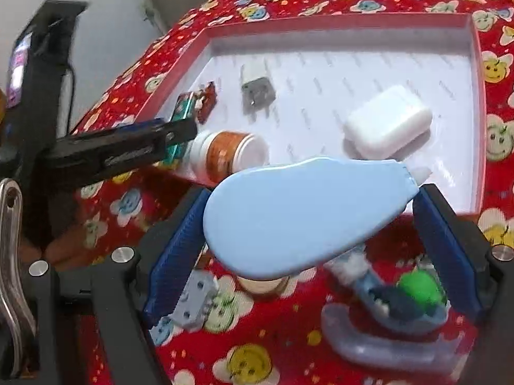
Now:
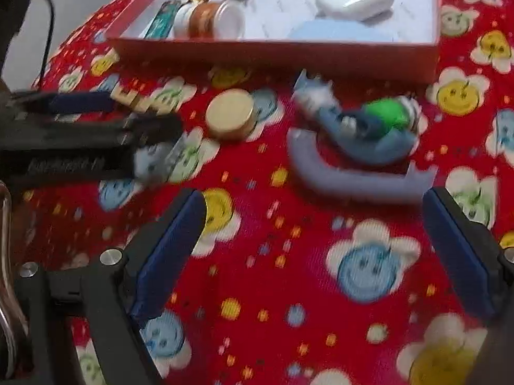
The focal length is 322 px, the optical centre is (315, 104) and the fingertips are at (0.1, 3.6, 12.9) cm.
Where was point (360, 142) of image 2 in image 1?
[392, 319]
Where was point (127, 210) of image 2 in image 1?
[170, 349]
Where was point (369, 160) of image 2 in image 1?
[400, 330]
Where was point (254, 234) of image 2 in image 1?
out of view
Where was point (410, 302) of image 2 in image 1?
out of view
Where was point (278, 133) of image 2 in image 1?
[311, 292]
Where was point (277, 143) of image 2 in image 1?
[310, 303]
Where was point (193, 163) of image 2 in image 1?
[229, 315]
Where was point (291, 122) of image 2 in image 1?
[323, 281]
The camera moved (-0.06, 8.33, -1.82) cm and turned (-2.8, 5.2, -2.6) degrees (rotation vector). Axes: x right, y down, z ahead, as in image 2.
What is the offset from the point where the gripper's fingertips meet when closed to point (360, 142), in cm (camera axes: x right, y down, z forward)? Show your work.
Match in image 1: (392, 319)
Lens distortion: too large to triangulate
Depth by eye ≈ 15.5 cm
Right of the camera = (x − centre x) × depth / focal length = (360 − 315) × 15.5 / 322 = 2.2 cm
Down from the camera = (y − centre y) × depth / focal length = (142 − 104) × 15.5 / 322 = 1.8 cm
From the fingertips = (right, down, depth) − fingertips = (2.2, 1.8, 15.5) − (0.1, 3.6, 12.9) = (2.1, -1.8, 2.6) cm
Between the fingers? no
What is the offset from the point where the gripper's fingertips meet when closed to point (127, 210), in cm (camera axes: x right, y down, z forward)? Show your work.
Match in image 1: (170, 349)
Lens distortion: too large to triangulate
Depth by eye ≈ 16.4 cm
Right of the camera ≈ -11.4 cm
Down from the camera ≈ 6.5 cm
From the fingertips = (right, down, depth) − fingertips = (-11.4, 6.5, 16.4) − (0.1, 3.6, 12.9) = (-11.5, 2.9, 3.5) cm
Between the fingers? no
